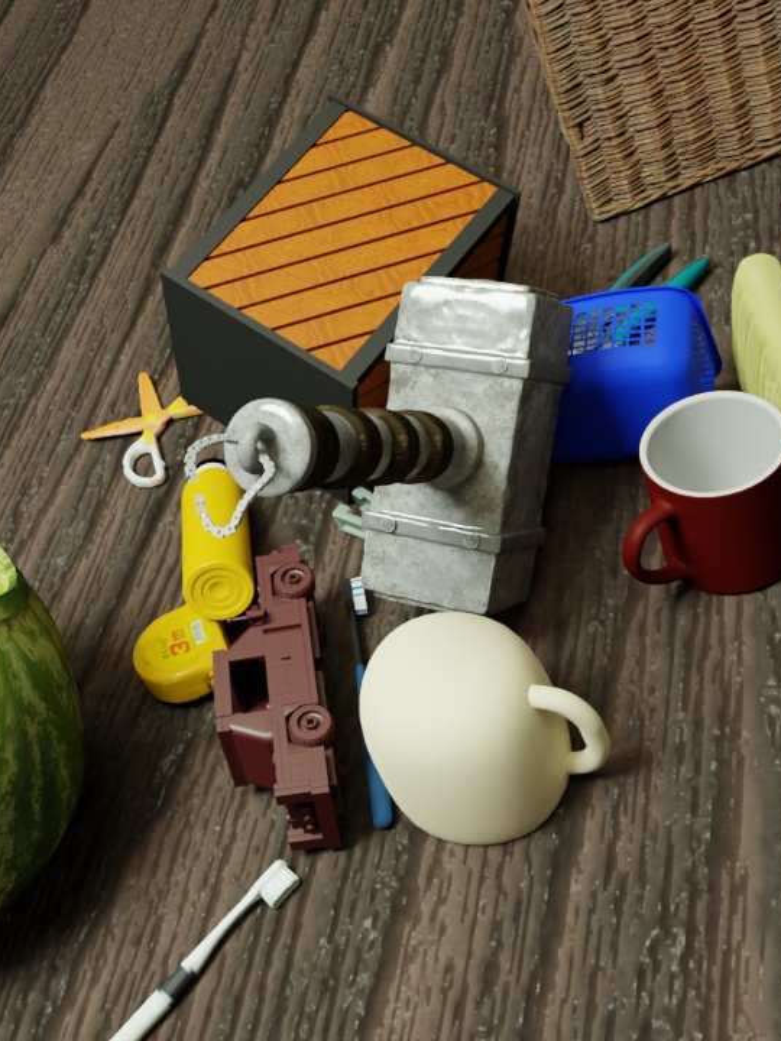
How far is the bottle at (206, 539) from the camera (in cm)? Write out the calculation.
Edge pixels: (209, 461), (221, 621)
Physical size parallel to the image plane: about 10.3 cm
Size in pixels = sqrt((221 - 209)^2 + (621 - 461)^2) = 160 px
Focal length: about 1330 px
Distance = focal length * physical size / size in pixels = 1330 * 10.3 / 160 = 85.6 cm
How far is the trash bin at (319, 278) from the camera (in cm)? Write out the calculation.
Edge pixels: (441, 151), (205, 413)
Physical size parallel to the image plane: about 22.6 cm
Size in pixels = sqrt((441 - 205)^2 + (413 - 151)^2) = 353 px
Distance = focal length * physical size / size in pixels = 1330 * 22.6 / 353 = 85.2 cm
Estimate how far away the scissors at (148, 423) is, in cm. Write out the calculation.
Edge pixels: (195, 406), (127, 480)
Physical size parallel to the image plane: about 7.5 cm
Size in pixels = sqrt((195 - 127)^2 + (480 - 406)^2) = 100 px
Distance = focal length * physical size / size in pixels = 1330 * 7.5 / 100 = 99.8 cm
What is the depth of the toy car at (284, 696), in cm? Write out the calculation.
Edge pixels: (263, 555), (292, 849)
Physical size parallel to the image plane: about 16.5 cm
Size in pixels = sqrt((292 - 263)^2 + (849 - 555)^2) = 295 px
Distance = focal length * physical size / size in pixels = 1330 * 16.5 / 295 = 74.4 cm
